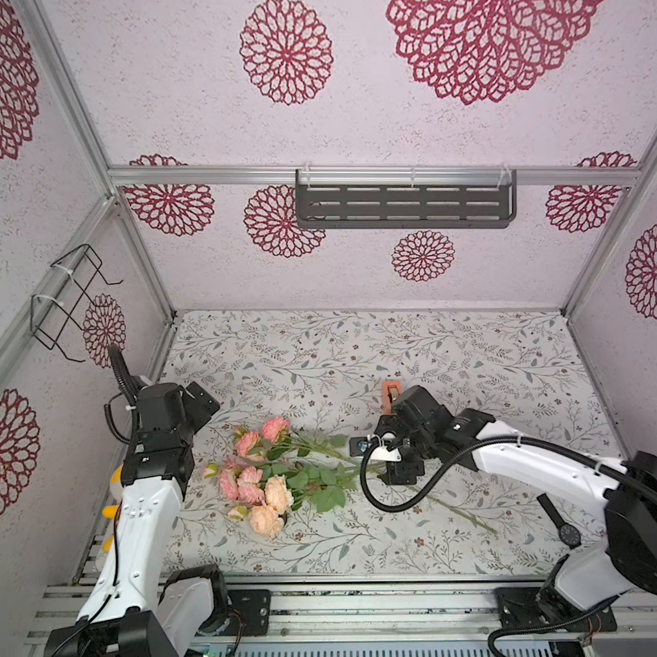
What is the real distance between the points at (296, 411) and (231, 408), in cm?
16.0
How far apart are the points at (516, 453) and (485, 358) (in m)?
0.621
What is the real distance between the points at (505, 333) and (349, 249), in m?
0.493
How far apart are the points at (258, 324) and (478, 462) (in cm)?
80.1
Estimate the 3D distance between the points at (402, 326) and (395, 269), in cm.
16.1
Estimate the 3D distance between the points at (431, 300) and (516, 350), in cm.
28.1
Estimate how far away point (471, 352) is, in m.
1.154
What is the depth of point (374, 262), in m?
1.158
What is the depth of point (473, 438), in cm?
59.1
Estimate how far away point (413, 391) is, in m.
0.677
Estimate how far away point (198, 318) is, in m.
1.225
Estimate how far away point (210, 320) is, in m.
1.221
